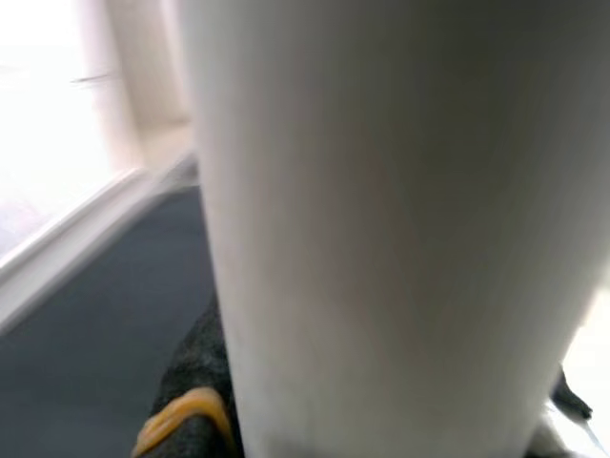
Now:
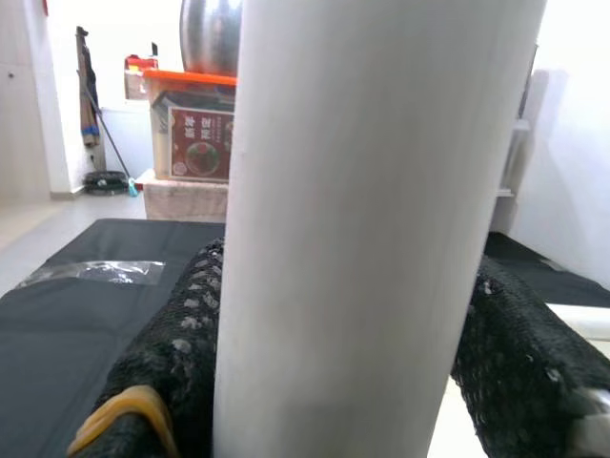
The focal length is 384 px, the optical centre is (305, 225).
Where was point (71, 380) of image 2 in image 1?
[177, 290]
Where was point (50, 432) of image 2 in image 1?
[158, 337]
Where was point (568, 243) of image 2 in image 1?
out of view
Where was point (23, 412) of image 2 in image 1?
[139, 315]
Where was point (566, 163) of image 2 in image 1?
out of view
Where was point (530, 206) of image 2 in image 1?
out of view
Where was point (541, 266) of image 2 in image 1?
out of view
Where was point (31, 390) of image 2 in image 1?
[146, 296]
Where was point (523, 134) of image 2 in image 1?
out of view
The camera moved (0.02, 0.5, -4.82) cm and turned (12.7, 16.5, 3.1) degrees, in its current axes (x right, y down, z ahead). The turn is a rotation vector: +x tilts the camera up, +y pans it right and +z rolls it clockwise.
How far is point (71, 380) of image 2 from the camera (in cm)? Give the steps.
In image 1: (177, 290)
Lens distortion: small
Corrected for the turn = (177, 290) rotated by (-12.7, -16.5, -3.1) degrees = (28, 414)
Shift in x = 28 - 71 = -43 px
Pixels from centre = 28 - 305 = -277 px
Depth = (focal length * move right - pixels from centre * move ahead) / shift = (384 * 0.02 - (-277) * (-4.82)) / (-43) = (7.68 - 1335.14) / (-43) = -1327.46 / (-43) = 30.9 cm
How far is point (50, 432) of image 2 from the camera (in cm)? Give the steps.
In image 1: (158, 337)
Lens distortion: small
Corrected for the turn = (158, 337) rotated by (-12.7, -16.5, -3.1) degrees = (-6, 485)
Shift in x = -6 - 50 = -56 px
Pixels from centre = -6 - 305 = -311 px
Depth = (focal length * move right - pixels from centre * move ahead) / shift = (384 * 0.02 - (-311) * (-4.82)) / (-56) = (7.68 - 1499.02) / (-56) = -1491.34 / (-56) = 26.6 cm
